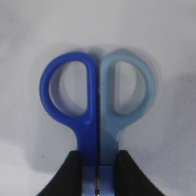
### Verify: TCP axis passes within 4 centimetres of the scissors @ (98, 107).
yes

